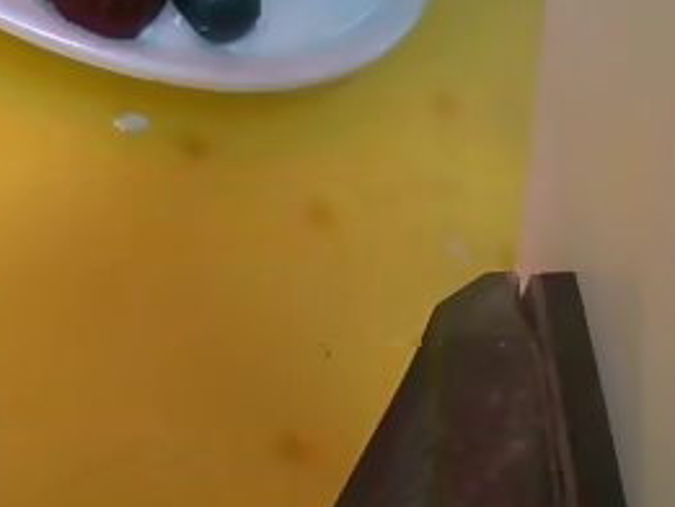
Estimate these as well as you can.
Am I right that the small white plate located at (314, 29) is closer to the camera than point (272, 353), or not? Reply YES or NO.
NO
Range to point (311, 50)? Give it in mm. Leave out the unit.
160
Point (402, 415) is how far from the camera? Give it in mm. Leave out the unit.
71
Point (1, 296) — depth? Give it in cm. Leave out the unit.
12.7
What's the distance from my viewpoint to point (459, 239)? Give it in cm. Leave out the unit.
16.9
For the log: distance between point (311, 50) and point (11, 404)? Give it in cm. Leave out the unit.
7.0
